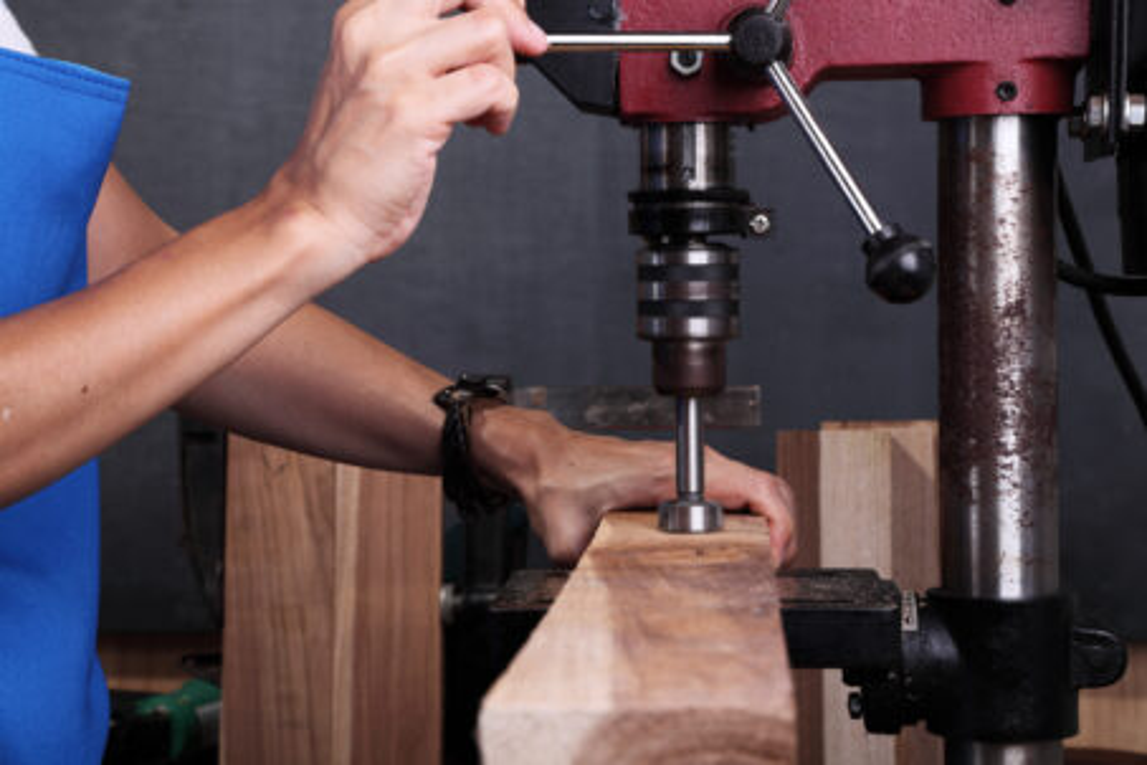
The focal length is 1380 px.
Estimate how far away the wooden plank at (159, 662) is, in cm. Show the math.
Edges: (99, 654), (220, 654)
Actual span: about 21.5 cm
Apparent span = 220 - 99 = 121 px
Depth = focal length * actual span / apparent span = 1380 * 21.5 / 121 = 245.2 cm
